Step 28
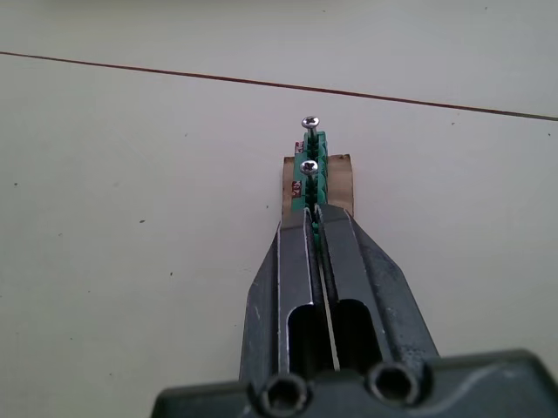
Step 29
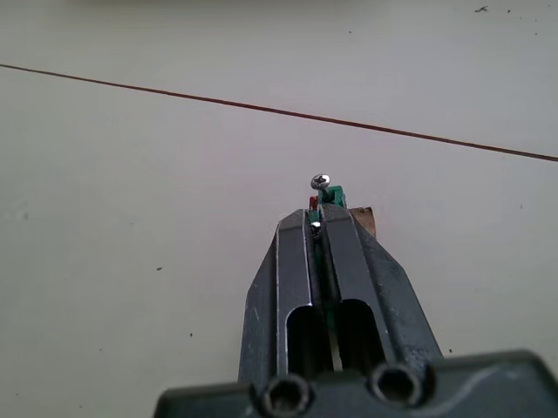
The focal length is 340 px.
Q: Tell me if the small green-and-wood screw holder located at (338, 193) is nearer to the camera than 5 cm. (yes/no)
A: No.
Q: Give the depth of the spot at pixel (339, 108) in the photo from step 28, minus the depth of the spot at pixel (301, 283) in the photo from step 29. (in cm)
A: 8.1
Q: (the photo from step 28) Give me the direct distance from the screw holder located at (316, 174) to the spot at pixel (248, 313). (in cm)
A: 5.6
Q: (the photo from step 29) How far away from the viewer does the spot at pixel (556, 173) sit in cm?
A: 11.9
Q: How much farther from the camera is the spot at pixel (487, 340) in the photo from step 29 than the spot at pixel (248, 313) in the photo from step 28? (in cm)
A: 2.4
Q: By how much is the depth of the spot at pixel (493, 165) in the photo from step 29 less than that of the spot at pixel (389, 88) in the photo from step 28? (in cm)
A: 2.8
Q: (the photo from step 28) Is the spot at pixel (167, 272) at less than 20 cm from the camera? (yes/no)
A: Yes.
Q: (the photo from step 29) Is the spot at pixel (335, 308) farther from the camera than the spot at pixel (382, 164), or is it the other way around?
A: spot at pixel (382, 164)
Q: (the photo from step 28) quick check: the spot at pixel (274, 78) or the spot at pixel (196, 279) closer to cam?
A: spot at pixel (196, 279)
